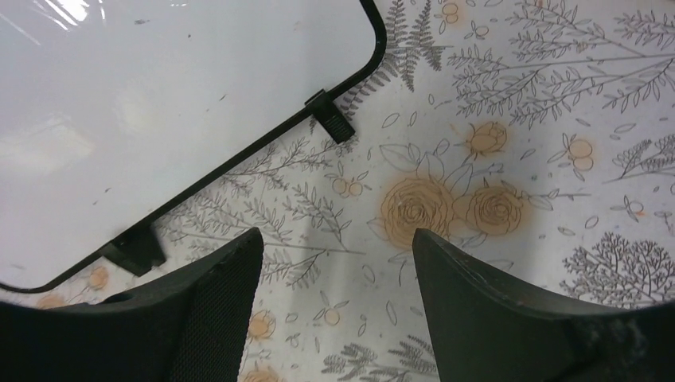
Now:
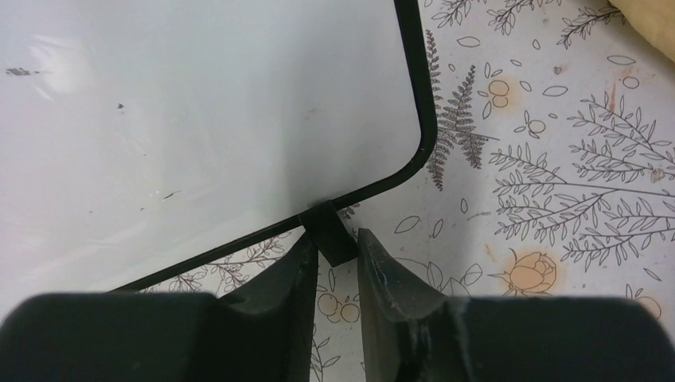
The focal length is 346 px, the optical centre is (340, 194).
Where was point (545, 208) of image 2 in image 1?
[494, 89]
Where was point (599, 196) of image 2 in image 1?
[536, 72]
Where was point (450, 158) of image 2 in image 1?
[418, 67]
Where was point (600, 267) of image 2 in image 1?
[541, 124]
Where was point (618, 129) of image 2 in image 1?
[546, 19]
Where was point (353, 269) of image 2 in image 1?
[355, 157]
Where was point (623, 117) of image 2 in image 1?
[550, 9]
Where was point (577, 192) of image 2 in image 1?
[518, 73]
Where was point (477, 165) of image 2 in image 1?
[438, 68]
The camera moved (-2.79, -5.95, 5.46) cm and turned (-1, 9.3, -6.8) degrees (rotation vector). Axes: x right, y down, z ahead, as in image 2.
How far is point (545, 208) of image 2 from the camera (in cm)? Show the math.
In image 1: (494, 89)
Lens distortion: small
Corrected for the turn = (494, 89) rotated by (1, -9.3, 6.8) degrees = (442, 103)
Shift in y = 103 - 208 = -105 px
Pixels from centre = 103 - 194 = -91 px
Depth = (focal length * move down - pixels from centre * move ahead) / shift = (346 * (-5.95) - (-91) * 5.46) / (-105) = (-2058.7 - (-496.86)) / (-105) = -1561.84 / (-105) = 14.9 cm
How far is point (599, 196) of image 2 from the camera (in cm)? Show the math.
In image 1: (536, 72)
Lens distortion: small
Corrected for the turn = (536, 72) rotated by (1, -9.3, 6.8) degrees = (481, 94)
Shift in x = 481 - 599 = -118 px
Pixels from centre = 481 - 340 = 141 px
Depth = (focal length * move right - pixels from centre * move ahead) / shift = (346 * (-2.79) - 141 * 5.46) / (-118) = (-965.34 - 769.86) / (-118) = -1735.2 / (-118) = 14.7 cm
